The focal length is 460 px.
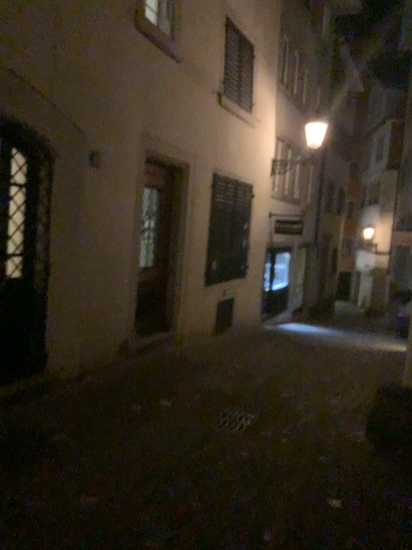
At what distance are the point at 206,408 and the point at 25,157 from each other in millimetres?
3020

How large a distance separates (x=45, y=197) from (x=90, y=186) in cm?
54

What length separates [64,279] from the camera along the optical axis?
4.77 meters

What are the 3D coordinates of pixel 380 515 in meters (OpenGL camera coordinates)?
(1.08, -1.53, -2.88)

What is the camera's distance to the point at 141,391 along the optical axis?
4.87 meters

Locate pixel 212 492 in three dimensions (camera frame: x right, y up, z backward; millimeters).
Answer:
(48, -1479, -3074)

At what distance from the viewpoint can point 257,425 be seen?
4.37m

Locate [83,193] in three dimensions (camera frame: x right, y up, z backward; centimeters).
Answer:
(-128, 79, -486)

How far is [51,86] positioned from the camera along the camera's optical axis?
13.9 feet

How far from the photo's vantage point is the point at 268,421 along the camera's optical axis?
14.8ft

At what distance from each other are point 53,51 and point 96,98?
0.69 meters

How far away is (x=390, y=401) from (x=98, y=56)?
430cm

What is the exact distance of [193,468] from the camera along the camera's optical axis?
3391mm

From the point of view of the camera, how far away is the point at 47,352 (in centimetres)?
471

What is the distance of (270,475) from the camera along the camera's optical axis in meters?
3.36

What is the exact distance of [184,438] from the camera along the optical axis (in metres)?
3.92
